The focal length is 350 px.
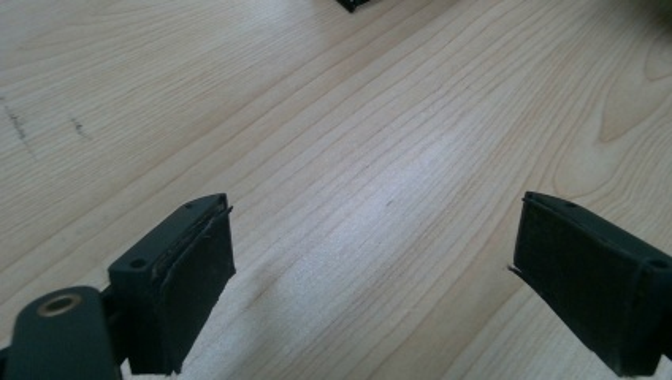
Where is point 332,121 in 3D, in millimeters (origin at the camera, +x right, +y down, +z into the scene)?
(-2, -33, 166)

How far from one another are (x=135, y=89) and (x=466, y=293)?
0.179 m

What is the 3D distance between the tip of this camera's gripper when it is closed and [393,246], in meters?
0.035

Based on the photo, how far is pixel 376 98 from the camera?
17.2 cm

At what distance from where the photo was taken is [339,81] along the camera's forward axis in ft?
0.578

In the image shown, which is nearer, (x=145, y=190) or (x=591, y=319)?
(x=591, y=319)

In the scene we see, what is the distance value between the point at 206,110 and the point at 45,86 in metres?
0.081

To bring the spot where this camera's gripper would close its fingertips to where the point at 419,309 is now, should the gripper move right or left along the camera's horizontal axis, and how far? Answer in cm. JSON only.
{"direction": "right", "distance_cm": 2.2}

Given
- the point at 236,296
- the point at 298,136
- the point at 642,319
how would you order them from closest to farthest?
the point at 642,319 → the point at 236,296 → the point at 298,136

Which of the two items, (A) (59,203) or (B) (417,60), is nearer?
(A) (59,203)

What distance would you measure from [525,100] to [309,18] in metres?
0.125

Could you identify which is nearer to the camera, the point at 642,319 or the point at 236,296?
the point at 642,319

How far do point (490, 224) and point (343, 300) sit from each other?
2.79 inches

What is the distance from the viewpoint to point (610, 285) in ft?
0.222

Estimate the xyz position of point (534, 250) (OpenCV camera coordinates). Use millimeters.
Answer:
(52, 16, 90)

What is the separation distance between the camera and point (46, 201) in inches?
5.66

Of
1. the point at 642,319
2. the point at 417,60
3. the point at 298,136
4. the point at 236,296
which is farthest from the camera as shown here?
the point at 417,60

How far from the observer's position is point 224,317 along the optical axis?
128 millimetres

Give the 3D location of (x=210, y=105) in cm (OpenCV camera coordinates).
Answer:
(-6.2, -4.1, 16.7)

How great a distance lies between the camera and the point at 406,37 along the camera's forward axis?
0.191m

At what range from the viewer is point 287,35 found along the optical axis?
0.188 meters

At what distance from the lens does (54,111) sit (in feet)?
0.530

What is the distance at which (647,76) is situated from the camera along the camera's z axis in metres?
0.186

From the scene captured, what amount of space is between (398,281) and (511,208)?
61 millimetres

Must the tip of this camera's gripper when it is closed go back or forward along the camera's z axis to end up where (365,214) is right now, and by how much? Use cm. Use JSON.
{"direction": "forward", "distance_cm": 3.3}

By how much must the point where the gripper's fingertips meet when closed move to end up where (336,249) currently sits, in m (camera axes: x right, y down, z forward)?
(-0.009, 0.017, 0.027)

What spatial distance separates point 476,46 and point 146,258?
7.61 inches
